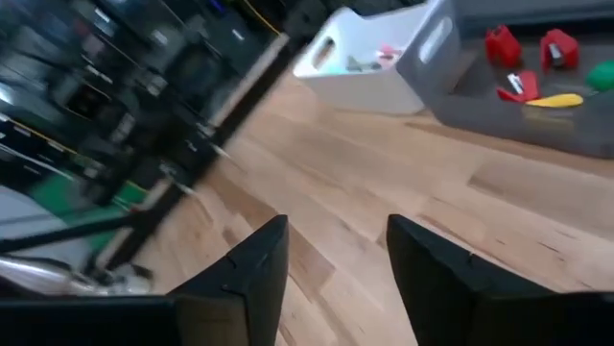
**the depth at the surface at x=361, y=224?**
Somewhere near 332 mm.

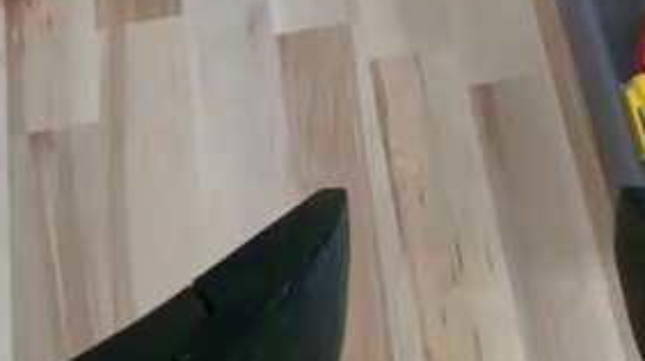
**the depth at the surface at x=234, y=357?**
Somewhere near 65 mm.

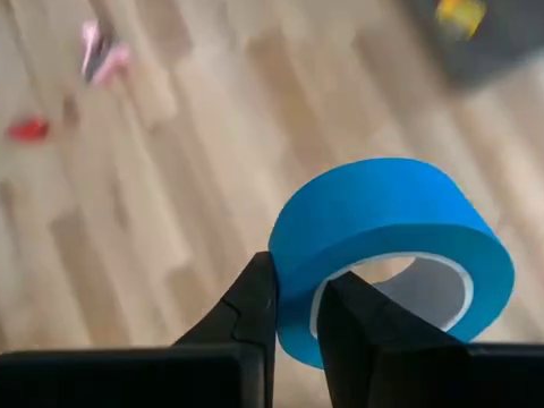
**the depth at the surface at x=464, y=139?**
Somewhere near 320 mm.

